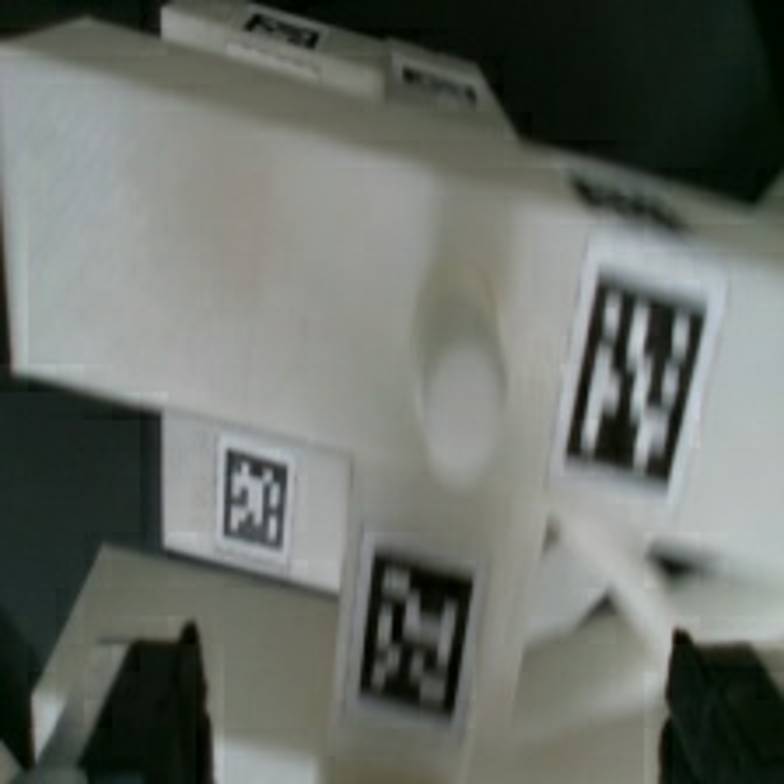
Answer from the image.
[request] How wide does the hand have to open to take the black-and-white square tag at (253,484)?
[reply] 2.4 centimeters
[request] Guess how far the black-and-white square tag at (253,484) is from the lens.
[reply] 18.1 centimeters
